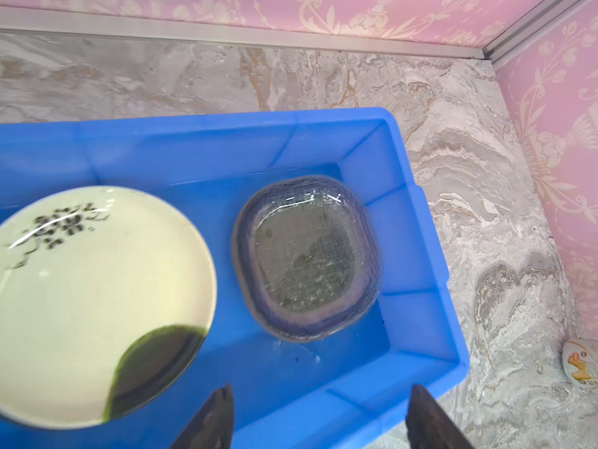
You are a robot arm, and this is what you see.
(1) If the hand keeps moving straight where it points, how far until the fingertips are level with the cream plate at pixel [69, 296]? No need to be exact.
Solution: 5 inches
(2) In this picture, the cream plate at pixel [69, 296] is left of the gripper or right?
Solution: Left
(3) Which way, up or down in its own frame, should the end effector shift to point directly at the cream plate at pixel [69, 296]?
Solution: Down
